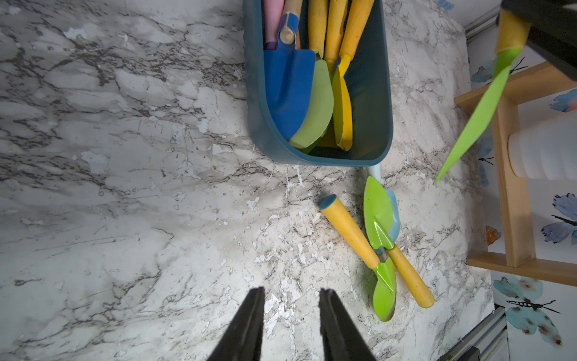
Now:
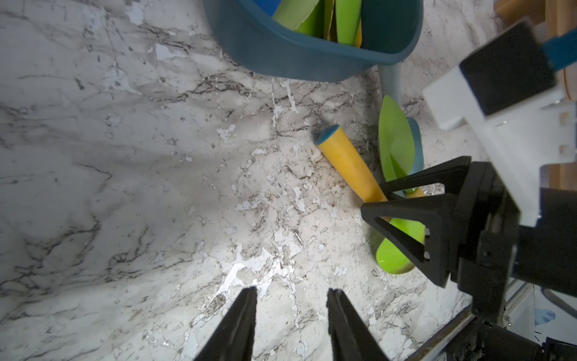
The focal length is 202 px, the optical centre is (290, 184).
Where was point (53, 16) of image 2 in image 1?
[155, 132]
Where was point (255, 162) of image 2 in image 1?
[271, 225]
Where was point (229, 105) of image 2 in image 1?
[256, 183]
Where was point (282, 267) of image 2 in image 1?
[285, 310]
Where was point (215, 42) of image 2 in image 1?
[250, 140]
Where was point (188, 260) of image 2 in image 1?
[217, 301]
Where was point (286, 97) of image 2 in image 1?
[296, 175]
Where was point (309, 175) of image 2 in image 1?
[310, 234]
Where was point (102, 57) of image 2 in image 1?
[179, 155]
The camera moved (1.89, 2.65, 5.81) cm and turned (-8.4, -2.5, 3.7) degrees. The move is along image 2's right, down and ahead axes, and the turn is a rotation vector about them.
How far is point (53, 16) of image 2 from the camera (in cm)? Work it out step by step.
In image 1: (155, 132)
Lens distortion: small, but non-square pixels can throw off triangulation
Depth: about 11.0 cm
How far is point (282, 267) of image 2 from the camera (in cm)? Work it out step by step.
In image 1: (285, 310)
Lens distortion: small, but non-square pixels can throw off triangulation
Depth: about 17.8 cm
